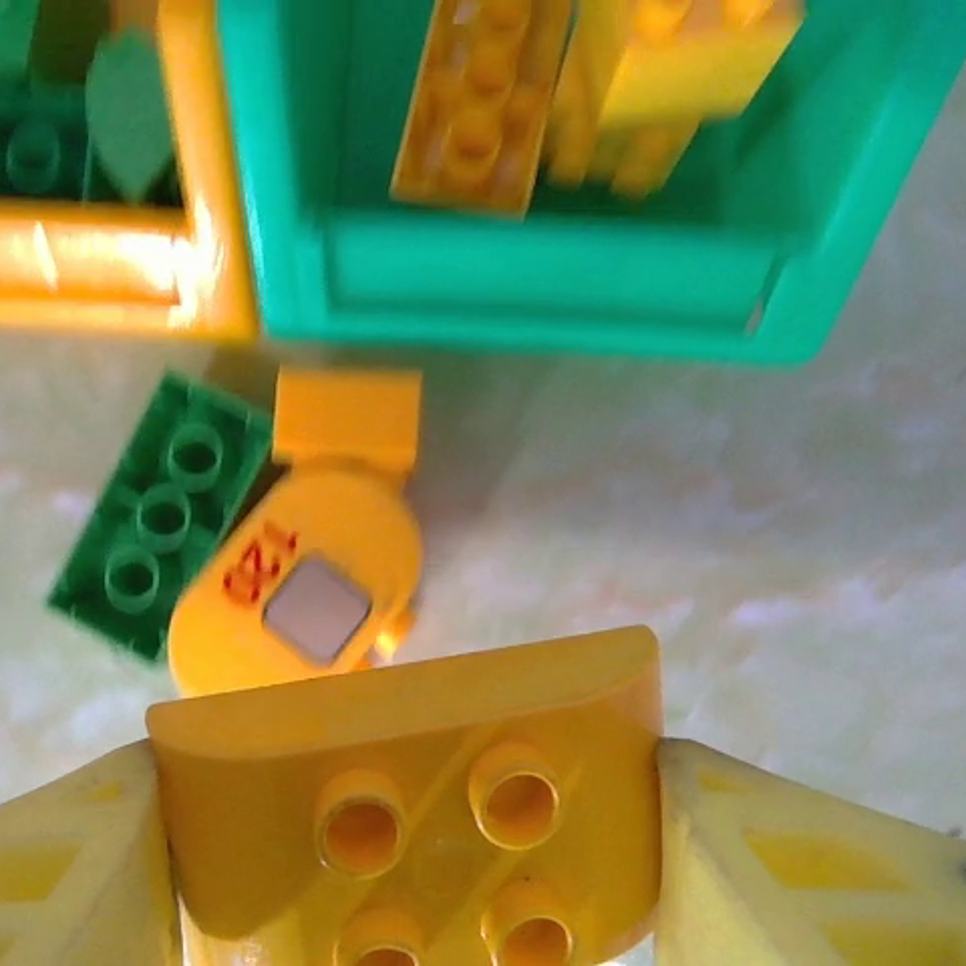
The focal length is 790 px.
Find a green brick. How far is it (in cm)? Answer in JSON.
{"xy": [198, 451], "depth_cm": 18.8}
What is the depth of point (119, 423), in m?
0.208
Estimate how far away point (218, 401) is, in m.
0.183
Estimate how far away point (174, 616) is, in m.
0.171
